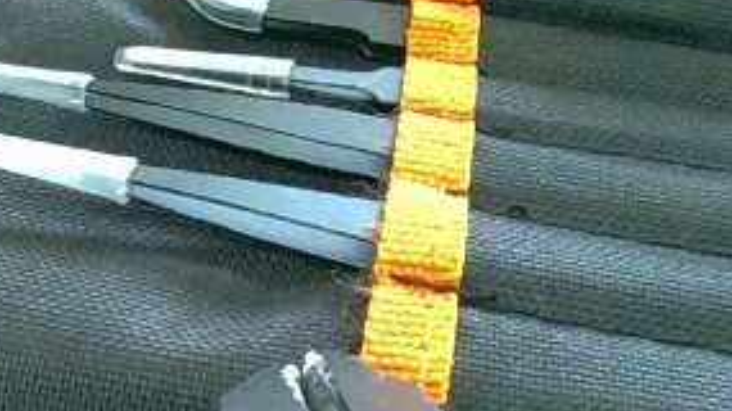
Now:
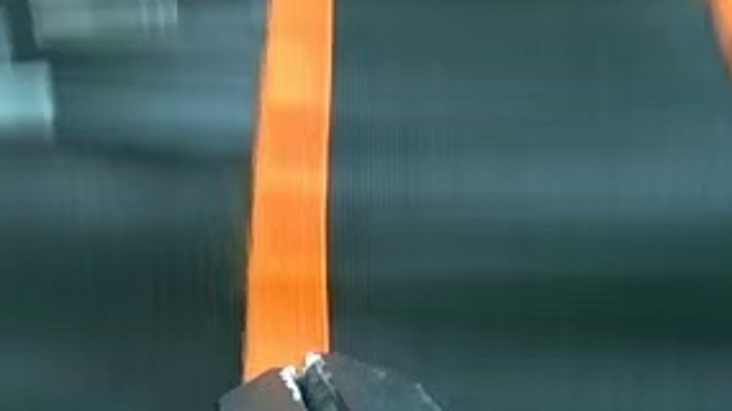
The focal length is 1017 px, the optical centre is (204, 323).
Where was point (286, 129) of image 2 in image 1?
[406, 252]
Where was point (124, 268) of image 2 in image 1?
[192, 409]
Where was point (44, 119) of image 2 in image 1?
[116, 186]
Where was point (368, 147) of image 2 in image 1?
[504, 294]
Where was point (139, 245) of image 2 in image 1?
[214, 380]
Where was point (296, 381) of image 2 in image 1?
on the gripper
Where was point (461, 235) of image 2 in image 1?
out of view
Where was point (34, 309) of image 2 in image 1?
out of view
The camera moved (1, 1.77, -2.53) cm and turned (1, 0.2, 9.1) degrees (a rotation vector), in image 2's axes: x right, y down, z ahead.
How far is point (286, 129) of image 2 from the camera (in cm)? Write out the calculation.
In image 1: (406, 252)
Lens distortion: small
With the camera's turn undone = (406, 252) rotated by (-1, -0.2, -9.1) degrees = (390, 239)
Shift in y = 239 - 129 = 110 px
Pixels from centre = 239 - 323 = -84 px
Depth = (focal length * move down - pixels from centre * move ahead) / shift = (1017 * 1.77 - (-84) * (-2.53)) / 110 = (1800.09 - 212.52) / 110 = 1587.57 / 110 = 14.4 cm
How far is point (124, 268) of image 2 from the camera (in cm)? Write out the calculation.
In image 1: (192, 409)
Lens distortion: small
With the camera's turn undone = (192, 409) rotated by (-1, -0.2, -9.1) degrees = (204, 428)
Shift in y = 428 - 268 = 160 px
Pixels from centre = 428 - 323 = 105 px
Depth = (focal length * move down - pixels from centre * move ahead) / shift = (1017 * 1.77 - 105 * (-2.53)) / 160 = (1800.09 - (-265.65)) / 160 = 2065.74 / 160 = 12.9 cm
